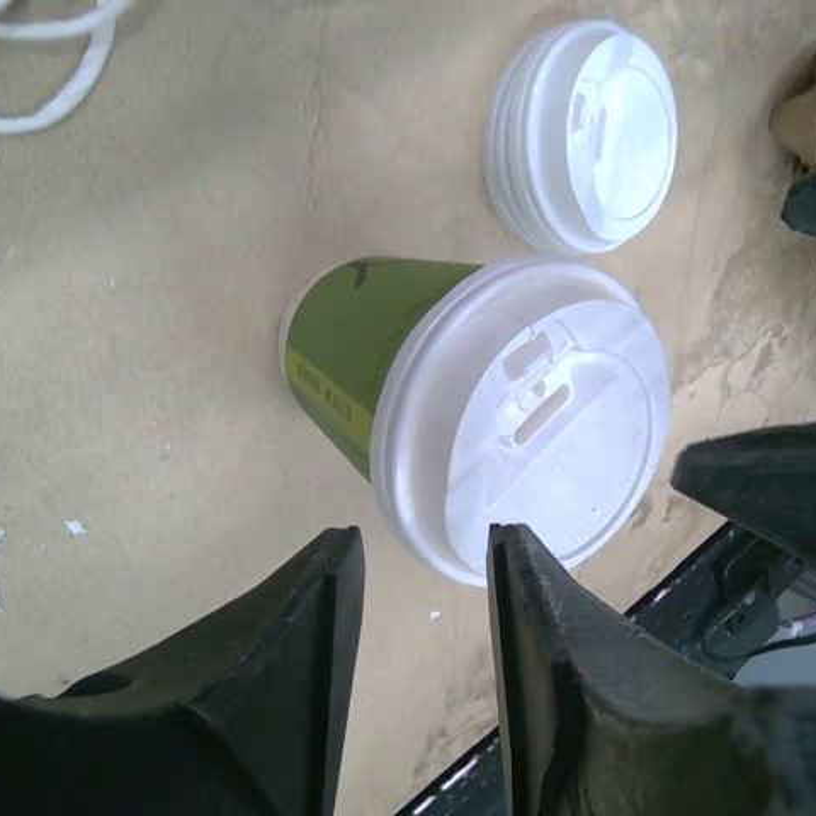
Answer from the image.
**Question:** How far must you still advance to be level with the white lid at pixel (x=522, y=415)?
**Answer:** About 3.5 centimeters

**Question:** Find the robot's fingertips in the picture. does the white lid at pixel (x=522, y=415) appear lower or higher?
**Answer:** Higher

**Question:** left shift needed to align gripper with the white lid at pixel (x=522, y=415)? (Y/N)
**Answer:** N

